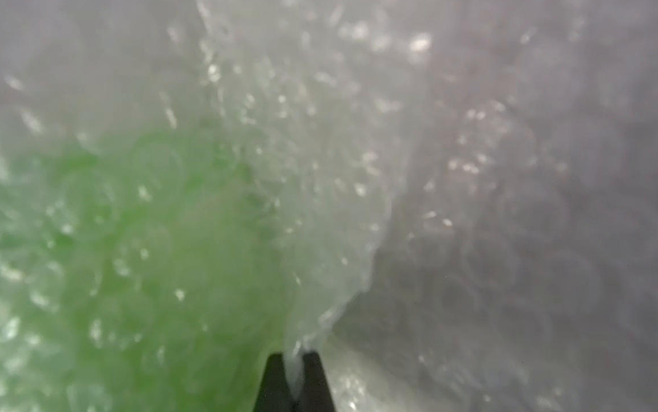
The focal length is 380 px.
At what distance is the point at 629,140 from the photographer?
0.182 feet

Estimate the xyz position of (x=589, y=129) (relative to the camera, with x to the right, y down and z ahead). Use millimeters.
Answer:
(36, -10, 57)

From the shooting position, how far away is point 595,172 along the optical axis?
59 mm

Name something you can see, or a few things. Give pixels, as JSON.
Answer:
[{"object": "green glass", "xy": [133, 270]}]

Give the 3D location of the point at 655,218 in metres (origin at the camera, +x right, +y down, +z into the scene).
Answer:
(0.044, 0.001, 0.057)

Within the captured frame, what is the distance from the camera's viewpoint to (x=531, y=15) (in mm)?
55

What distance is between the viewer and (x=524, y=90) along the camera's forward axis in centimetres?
6.0

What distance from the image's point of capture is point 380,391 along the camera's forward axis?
115mm

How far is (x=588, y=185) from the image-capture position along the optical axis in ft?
0.197

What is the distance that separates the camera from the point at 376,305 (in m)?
0.102

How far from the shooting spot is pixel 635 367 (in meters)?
0.067
